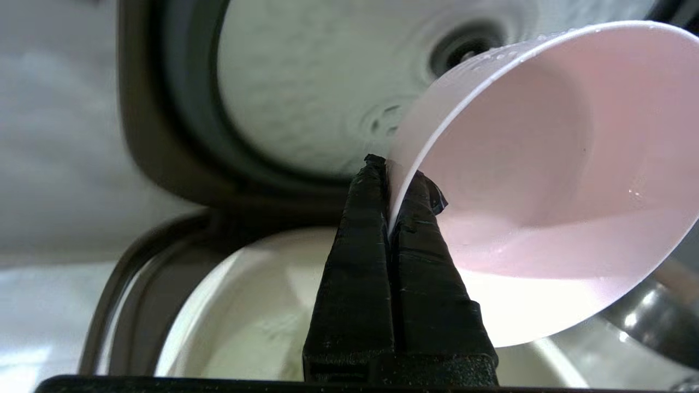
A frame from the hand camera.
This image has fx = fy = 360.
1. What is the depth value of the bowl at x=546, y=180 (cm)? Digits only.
17.0
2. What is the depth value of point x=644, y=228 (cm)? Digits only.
15.4
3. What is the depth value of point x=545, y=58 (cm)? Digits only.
13.4
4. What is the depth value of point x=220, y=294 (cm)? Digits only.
19.7
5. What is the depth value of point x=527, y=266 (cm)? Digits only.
17.3
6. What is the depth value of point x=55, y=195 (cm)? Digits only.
30.1
